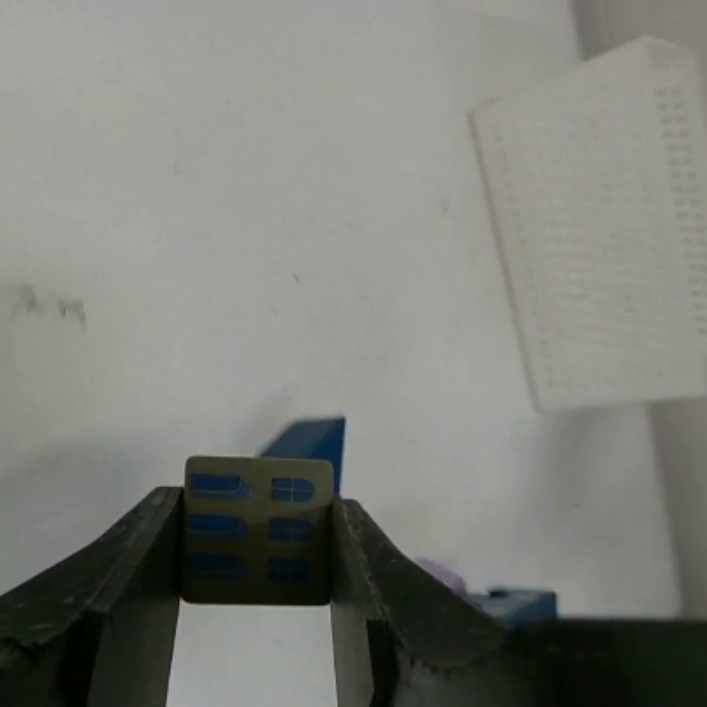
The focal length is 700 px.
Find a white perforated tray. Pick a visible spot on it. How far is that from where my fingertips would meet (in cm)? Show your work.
Where the fingertips would meet: pixel (253, 510), depth ≈ 14.9 cm
White perforated tray: pixel (595, 158), depth ≈ 39.0 cm
Forward = object depth − fingertip depth = 39.0 − 14.9 = 24.1 cm
Right of the fingertips ≈ 18.3 cm
Down from the fingertips ≈ -17.1 cm
Straight-line distance = √(forward² + right² + down²) = √(24.1² + 18.3² + (-17.1)²) = 34.8 cm
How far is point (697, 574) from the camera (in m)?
0.698
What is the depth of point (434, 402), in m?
0.376
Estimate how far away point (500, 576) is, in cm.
41.1
